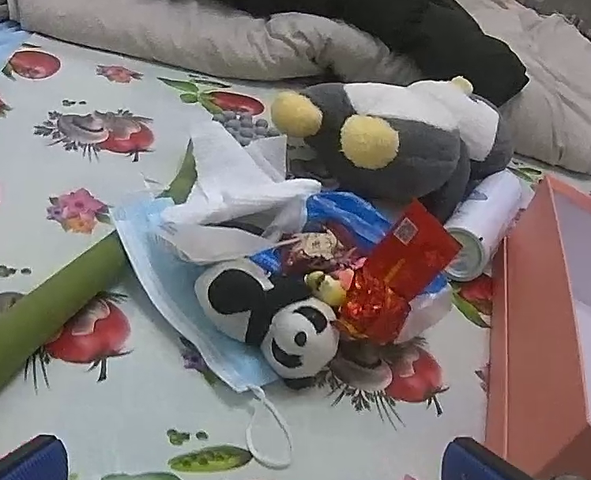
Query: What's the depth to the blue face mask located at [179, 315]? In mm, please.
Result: The camera is 412 mm from the blue face mask located at [179, 315].
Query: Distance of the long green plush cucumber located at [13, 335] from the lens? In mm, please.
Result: Somewhere near 336 mm.
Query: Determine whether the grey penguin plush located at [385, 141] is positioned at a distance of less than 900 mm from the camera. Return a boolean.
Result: true
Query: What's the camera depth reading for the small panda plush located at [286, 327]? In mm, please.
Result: Close to 383 mm.
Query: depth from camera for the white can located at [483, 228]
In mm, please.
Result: Its depth is about 565 mm.
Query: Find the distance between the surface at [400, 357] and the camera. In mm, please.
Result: 467 mm.
